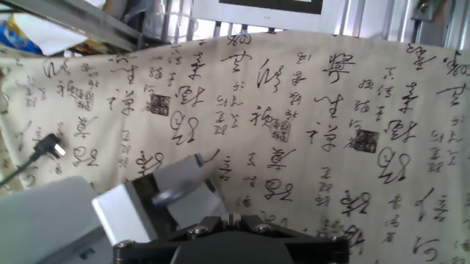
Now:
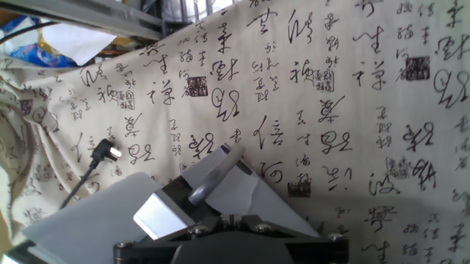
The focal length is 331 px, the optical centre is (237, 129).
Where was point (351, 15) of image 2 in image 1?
[317, 77]
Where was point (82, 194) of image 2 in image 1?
[14, 185]
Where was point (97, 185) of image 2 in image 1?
[33, 178]
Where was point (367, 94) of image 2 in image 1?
[316, 152]
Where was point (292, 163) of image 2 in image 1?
[234, 201]
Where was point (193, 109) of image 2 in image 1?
[150, 126]
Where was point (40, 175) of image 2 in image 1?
out of view
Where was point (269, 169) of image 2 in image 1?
hidden
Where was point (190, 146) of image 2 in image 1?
[137, 161]
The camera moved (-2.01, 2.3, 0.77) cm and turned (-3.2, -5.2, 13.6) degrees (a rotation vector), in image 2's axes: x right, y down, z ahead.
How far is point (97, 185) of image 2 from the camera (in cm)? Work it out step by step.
In image 1: (33, 178)
Lens distortion: small
Without the rotation = (33, 178) rotated by (3.2, 5.2, -13.6) degrees = (88, 198)
Shift in y = 198 - 185 = 13 px
Pixels from centre = 198 - 129 = 69 px
Depth = (focal length * move down - pixels from centre * move ahead) / shift = (331 * 2.3 - 69 * 0.77) / 13 = (761.3 - 53.13) / 13 = 708.17 / 13 = 54.5 cm
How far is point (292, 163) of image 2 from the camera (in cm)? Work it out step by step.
In image 1: (234, 201)
Lens distortion: small
Without the rotation = (234, 201) rotated by (3.2, 5.2, -13.6) degrees = (278, 178)
Shift in y = 178 - 163 = 15 px
Pixels from centre = 178 - 129 = 49 px
Depth = (focal length * move down - pixels from centre * move ahead) / shift = (331 * 2.3 - 49 * 0.77) / 15 = (761.3 - 37.73) / 15 = 723.57 / 15 = 48.2 cm
